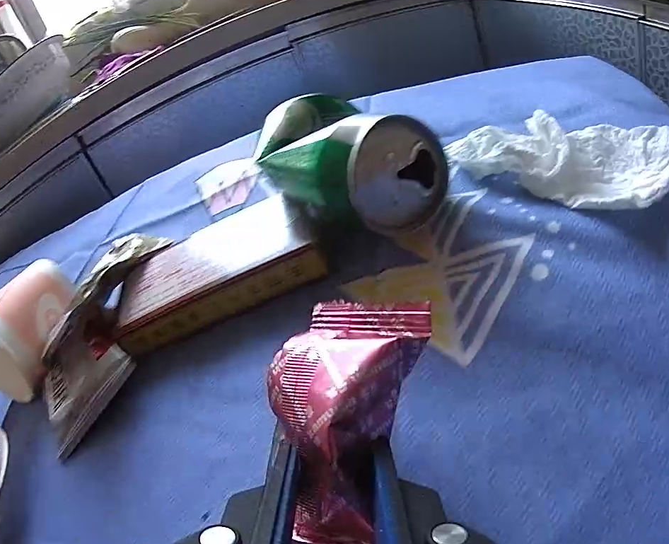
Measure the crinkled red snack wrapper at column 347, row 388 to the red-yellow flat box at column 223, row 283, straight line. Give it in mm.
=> 119
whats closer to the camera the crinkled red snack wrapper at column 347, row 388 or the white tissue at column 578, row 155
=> crinkled red snack wrapper
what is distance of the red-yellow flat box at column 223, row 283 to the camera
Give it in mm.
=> 205
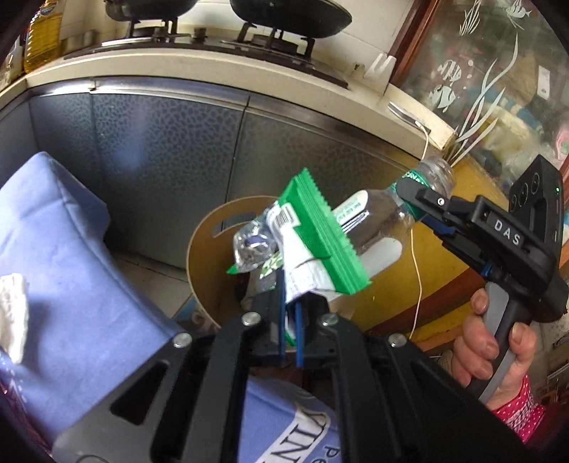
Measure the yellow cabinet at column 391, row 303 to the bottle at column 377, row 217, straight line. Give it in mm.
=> 348
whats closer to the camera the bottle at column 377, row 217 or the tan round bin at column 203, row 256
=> bottle
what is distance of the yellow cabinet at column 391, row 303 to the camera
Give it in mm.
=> 420
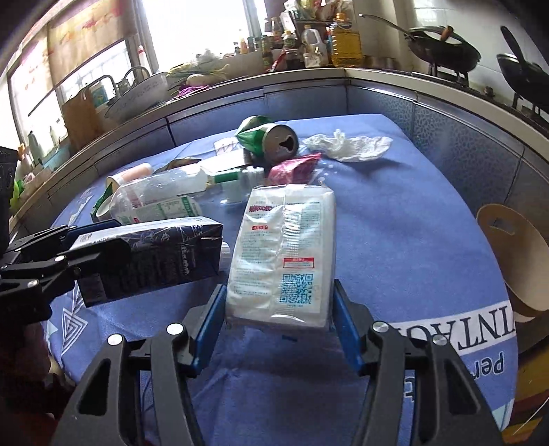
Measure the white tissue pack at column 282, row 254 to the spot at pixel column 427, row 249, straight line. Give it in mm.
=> 143
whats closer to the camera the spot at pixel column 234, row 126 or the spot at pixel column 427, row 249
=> spot at pixel column 427, row 249
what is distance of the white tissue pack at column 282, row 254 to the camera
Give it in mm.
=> 115
